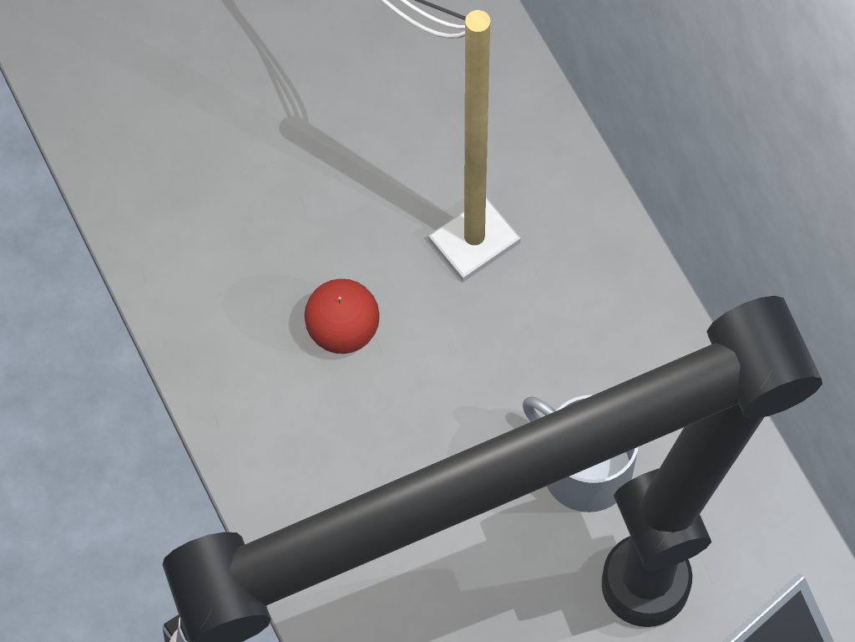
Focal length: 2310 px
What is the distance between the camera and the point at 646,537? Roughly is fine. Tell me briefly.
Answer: That's 1.9 metres.
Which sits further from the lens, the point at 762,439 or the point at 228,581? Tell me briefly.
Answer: Probably the point at 762,439.
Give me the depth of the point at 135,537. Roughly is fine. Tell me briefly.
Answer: Depth: 2.9 metres.
